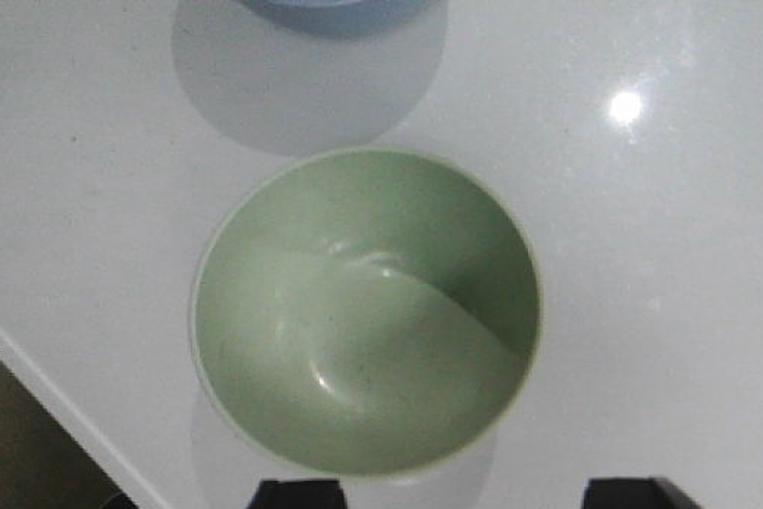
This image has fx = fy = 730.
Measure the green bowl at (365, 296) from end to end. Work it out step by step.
Real span ≈ 13.0 cm
Endpoints: (194, 312), (538, 312)
Span in the image = 538 - 194 = 344 px
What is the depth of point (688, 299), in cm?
33.2
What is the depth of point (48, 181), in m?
0.350
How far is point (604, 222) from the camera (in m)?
0.340
